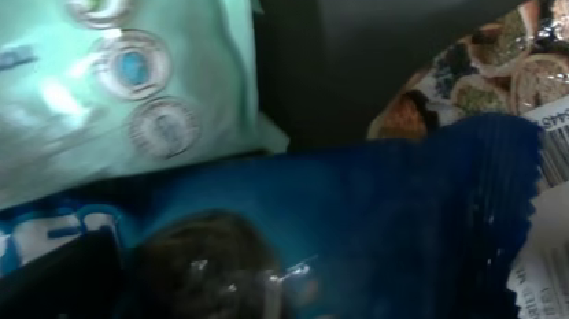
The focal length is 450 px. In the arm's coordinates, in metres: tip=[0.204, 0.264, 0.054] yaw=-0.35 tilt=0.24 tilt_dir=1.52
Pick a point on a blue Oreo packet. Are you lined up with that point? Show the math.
Blue Oreo packet: at (342, 248)
Going straight down, the gripper lands at: (337, 258)
Offset right in the image: about 0.002 m
Offset up in the image: about 0.009 m
Image right, in the arm's axes = (cos(yaw), sin(yaw)) = (cos(-0.35), sin(-0.35)) = (0.939, -0.343)
Image up, in the arm's axes = (-sin(yaw), cos(yaw)) = (0.343, 0.939)
Move = offset right * image right + offset up * image up = 0.002 * (0.939, -0.343) + 0.009 * (0.343, 0.939) = (0.005, 0.008) m
Target = tip + move = (0.204, 0.264) + (0.005, 0.008) = (0.209, 0.272) m
Length of the move = sqrt(0.005^2 + 0.008^2) = 0.009 m
Lined up (within 0.02 m)? 0.009 < 0.02, so yes
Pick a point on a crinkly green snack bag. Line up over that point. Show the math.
Crinkly green snack bag: at (80, 43)
Going straight down, the gripper lands at: (337, 258)
Offset right in the image: about -0.055 m
Offset up in the image: about 0.045 m
Image right, in the arm's axes = (cos(yaw), sin(yaw)) = (cos(-0.35), sin(-0.35)) = (0.939, -0.343)
Image up, in the arm's axes = (-sin(yaw), cos(yaw)) = (0.343, 0.939)
Move = offset right * image right + offset up * image up = -0.055 * (0.939, -0.343) + 0.045 * (0.343, 0.939) = (-0.036, 0.061) m
Target = tip + move = (0.204, 0.264) + (-0.036, 0.061) = (0.168, 0.325) m
Length of the move = sqrt((-0.036)^2 + 0.061^2) = 0.071 m
Already lined up (within 0.02 m)? 0.071 >= 0.02, so no
